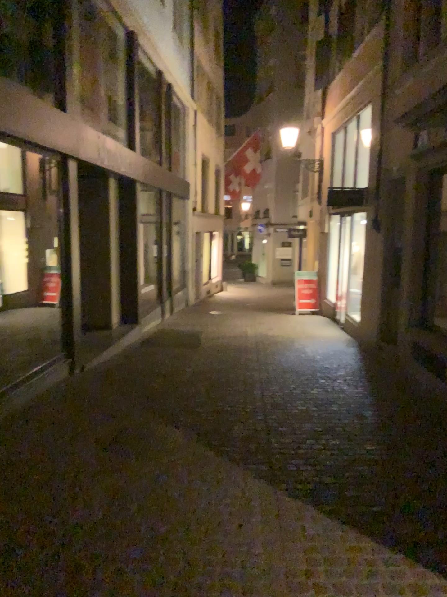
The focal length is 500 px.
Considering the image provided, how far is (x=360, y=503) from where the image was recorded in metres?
3.15

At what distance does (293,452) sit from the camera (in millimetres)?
3953

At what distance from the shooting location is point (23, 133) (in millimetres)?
4633

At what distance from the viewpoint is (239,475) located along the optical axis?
3541mm

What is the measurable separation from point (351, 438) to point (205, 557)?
79.9 inches

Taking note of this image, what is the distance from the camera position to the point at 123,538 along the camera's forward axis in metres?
2.71

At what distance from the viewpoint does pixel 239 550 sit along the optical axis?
2643mm

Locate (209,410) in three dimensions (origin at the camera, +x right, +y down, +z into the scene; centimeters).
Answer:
(-13, 118, 496)

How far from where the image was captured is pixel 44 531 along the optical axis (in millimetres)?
2752

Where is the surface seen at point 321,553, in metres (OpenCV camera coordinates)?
(0.52, 1.38, 2.63)

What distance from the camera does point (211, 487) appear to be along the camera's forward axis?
3.35 m

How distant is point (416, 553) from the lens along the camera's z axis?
8.66ft

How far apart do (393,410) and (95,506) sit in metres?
3.05

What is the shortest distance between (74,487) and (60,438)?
0.88 metres

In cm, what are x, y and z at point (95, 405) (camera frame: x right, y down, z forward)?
(-124, 111, 487)
